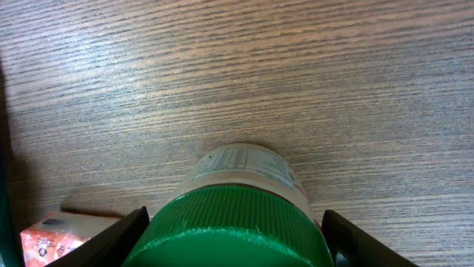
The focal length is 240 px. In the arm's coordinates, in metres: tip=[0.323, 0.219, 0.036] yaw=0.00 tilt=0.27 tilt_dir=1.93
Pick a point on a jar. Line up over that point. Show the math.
Jar: at (241, 167)
Going straight down, the gripper lands at: (242, 178)
Offset right in the image ≈ 0.002 m
Offset up in the image ≈ 0.020 m
Image right, in the arm's axes = (cos(yaw), sin(yaw)) = (cos(0.00), sin(0.00)) = (1.000, 0.000)
Image up, in the arm's axes = (-sin(yaw), cos(yaw)) = (0.000, 1.000)
Move = offset right * image right + offset up * image up = 0.002 * (1.000, 0.000) + 0.020 * (0.000, 1.000) = (0.002, 0.020) m
Goal = tip + move = (0.323, 0.219) + (0.002, 0.020) = (0.325, 0.239) m
Distance to move = sqrt(0.002^2 + 0.020^2) = 0.02010 m
Lined up already (within 0.02 m)? 0.02010 >= 0.02, so no
